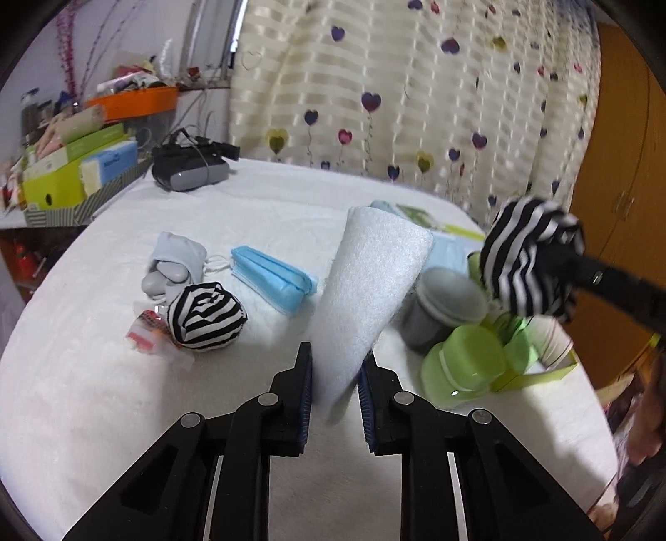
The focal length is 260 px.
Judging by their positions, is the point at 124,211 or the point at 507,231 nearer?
the point at 507,231

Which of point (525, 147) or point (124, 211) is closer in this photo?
point (124, 211)

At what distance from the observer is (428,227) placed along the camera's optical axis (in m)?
0.264

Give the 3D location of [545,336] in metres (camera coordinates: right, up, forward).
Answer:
(0.251, -0.063, 0.220)

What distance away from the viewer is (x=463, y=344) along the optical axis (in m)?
0.159

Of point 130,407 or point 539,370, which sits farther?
point 539,370

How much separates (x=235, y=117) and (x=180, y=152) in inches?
9.76

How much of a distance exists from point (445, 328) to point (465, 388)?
0.054 meters

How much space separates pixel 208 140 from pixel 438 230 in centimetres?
43.2

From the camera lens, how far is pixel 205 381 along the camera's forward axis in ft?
0.524

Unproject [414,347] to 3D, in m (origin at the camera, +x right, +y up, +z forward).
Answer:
(0.074, -0.059, 0.221)

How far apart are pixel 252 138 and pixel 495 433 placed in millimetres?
712

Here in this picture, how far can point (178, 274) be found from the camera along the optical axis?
0.181 m

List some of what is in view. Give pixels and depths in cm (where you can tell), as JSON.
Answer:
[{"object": "white cloth", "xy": [366, 286], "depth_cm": 9.9}, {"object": "tabletop", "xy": [104, 395]}]

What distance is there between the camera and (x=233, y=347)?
0.187m

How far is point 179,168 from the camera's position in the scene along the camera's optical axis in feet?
1.110

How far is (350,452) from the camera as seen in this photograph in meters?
0.144

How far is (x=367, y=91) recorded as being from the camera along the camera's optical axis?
1.946 feet
